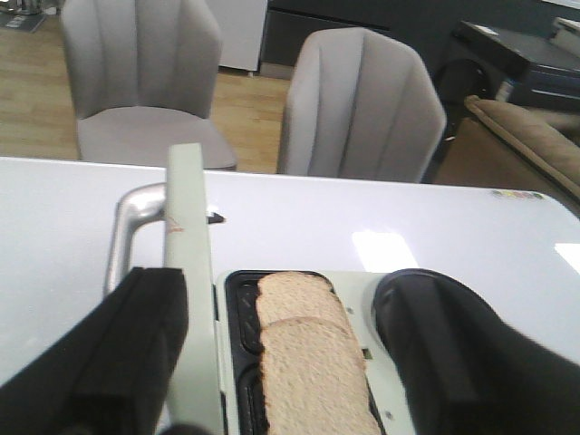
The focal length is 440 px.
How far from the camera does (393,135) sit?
1.344m

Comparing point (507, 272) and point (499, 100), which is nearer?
point (507, 272)

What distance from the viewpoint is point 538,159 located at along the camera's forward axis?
59.04 inches

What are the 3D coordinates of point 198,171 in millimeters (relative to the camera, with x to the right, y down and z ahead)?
(-79, -22, 376)

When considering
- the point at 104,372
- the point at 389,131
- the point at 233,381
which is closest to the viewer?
the point at 104,372

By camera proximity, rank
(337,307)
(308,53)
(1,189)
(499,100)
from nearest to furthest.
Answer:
(337,307) < (1,189) < (308,53) < (499,100)

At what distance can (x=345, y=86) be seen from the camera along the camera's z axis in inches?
51.37

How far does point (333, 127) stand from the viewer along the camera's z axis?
4.390 ft

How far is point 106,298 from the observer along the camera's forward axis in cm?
9.7

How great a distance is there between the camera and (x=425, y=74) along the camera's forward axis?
1.292 m

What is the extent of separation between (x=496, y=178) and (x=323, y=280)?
4.395 feet

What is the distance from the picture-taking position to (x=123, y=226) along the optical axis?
339 mm

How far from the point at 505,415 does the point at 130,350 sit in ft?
0.208

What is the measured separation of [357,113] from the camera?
1.346 metres

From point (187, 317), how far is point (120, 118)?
151.8 cm

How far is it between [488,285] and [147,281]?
0.731m

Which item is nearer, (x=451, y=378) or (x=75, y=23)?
(x=451, y=378)

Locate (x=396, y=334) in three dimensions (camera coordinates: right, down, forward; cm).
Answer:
(2.4, 3.2, 10.3)

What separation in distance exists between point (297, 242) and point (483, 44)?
1.790 m

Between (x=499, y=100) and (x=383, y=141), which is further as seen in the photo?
(x=499, y=100)

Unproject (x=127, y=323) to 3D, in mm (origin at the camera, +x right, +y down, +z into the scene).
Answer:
(-32, 24, 87)

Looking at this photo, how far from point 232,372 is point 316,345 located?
8.7 cm

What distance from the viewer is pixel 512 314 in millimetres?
682
